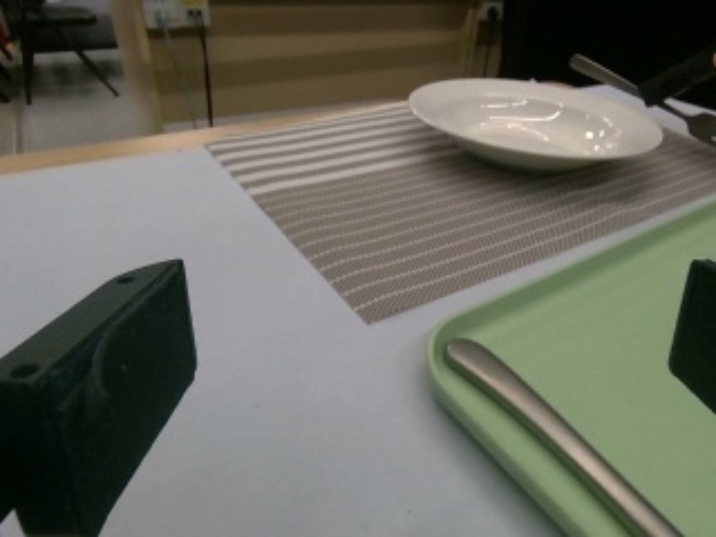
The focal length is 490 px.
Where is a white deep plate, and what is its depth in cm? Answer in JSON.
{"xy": [542, 128], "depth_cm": 46.8}
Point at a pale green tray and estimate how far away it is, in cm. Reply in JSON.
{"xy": [580, 330], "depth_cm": 23.3}
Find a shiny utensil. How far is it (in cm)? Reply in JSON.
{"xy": [477, 363], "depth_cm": 20.1}
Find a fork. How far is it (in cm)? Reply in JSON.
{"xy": [710, 128], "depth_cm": 45.9}
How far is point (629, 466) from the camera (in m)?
0.172
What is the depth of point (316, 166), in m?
0.383
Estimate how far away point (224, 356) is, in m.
0.210
